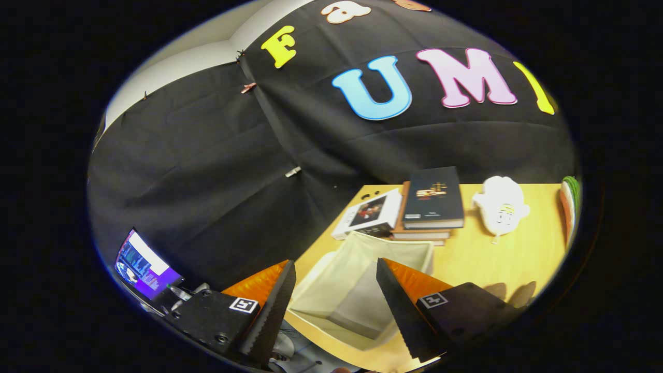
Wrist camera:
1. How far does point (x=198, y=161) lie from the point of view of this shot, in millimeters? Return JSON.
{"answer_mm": 651}
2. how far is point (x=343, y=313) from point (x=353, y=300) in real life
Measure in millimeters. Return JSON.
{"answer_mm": 49}
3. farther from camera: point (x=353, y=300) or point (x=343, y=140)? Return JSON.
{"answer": "point (x=343, y=140)"}
